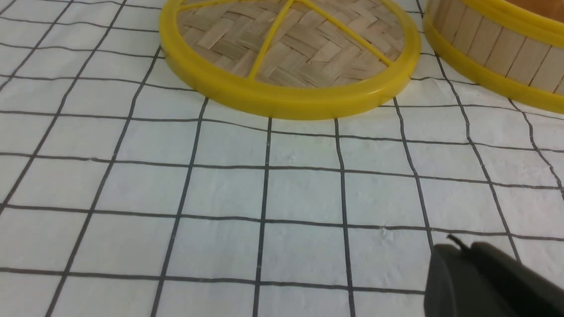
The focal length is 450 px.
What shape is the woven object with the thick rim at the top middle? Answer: Round
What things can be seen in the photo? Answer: A round woven lid or tray, part of a basket, a white surface with a grid, and a dark gripper tip
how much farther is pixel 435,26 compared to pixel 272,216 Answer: around 146 millimeters
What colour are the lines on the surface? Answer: Black
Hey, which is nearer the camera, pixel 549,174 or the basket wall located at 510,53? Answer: pixel 549,174
